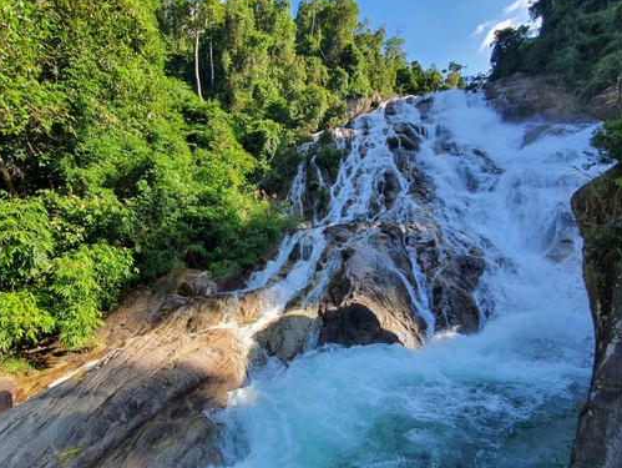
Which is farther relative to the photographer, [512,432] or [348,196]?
[348,196]

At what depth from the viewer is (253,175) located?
2102 centimetres

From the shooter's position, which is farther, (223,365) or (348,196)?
(348,196)

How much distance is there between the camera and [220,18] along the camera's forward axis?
2639 cm

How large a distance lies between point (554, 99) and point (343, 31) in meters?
26.7

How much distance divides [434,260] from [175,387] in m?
9.05

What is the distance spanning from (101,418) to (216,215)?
7947mm

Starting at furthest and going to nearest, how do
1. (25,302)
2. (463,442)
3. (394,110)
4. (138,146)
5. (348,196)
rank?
(394,110), (348,196), (138,146), (25,302), (463,442)

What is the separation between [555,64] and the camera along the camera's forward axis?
25.4 meters

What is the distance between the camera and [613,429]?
3.43 metres

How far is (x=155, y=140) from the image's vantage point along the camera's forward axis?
13.3m

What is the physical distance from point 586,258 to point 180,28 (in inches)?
1235

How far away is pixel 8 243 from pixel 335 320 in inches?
302

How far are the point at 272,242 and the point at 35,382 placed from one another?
327 inches

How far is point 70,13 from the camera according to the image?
28.8 feet

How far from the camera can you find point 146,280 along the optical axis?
10269 millimetres

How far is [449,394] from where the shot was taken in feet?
21.3

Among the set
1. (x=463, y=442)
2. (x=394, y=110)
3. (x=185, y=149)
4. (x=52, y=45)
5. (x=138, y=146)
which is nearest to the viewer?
(x=463, y=442)

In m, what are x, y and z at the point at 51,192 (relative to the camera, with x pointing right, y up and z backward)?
(-6.84, 1.04, -8.19)

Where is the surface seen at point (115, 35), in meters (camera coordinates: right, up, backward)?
(-5.89, 5.84, -9.94)

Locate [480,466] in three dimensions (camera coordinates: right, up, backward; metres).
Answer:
(2.52, -3.49, -4.64)

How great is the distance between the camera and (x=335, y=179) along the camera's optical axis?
20.2 m

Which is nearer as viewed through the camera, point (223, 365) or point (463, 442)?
point (463, 442)
